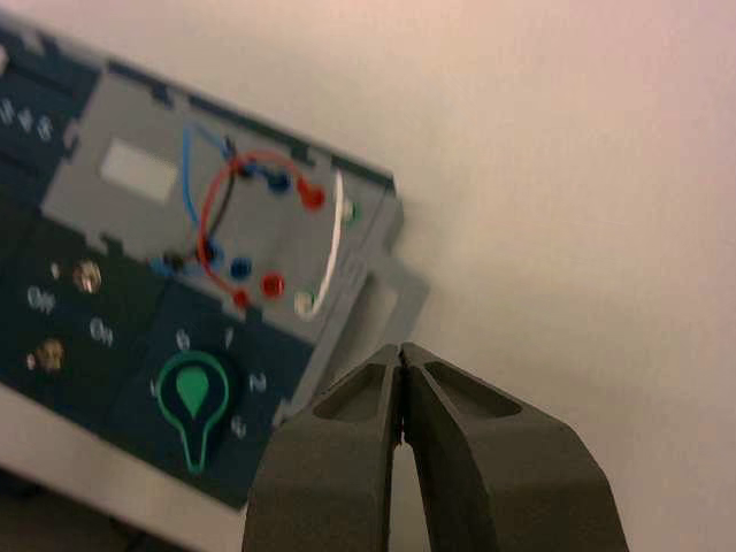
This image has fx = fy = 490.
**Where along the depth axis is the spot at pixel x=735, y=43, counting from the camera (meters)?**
0.344 m

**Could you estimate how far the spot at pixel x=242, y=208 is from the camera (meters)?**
0.294 m

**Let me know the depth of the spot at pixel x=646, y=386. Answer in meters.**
0.341 m

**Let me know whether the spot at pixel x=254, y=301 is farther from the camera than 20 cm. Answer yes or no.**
yes

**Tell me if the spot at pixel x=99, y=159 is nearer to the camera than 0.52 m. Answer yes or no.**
yes

